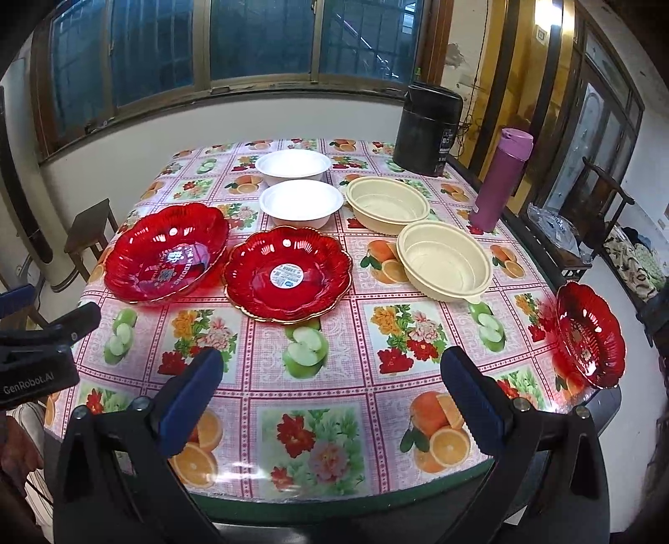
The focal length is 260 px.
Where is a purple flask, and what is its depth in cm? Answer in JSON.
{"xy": [500, 180], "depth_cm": 39.2}
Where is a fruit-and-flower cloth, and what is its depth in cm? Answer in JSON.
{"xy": [330, 435], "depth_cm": 20.7}
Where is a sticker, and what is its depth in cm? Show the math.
Location: (287, 274)
Edge pixels: (269, 276), (303, 276)
Size in the image = 303 − 269 = 34 px
Real size ≈ 4.5 cm
Depth = focal length × real size ÷ size in the image = 260 × 4.5 ÷ 34 = 34.4 cm
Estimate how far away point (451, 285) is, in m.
0.352
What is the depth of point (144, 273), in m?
0.308
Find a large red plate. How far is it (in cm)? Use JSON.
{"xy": [165, 260], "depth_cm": 33.3}
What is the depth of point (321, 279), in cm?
33.3
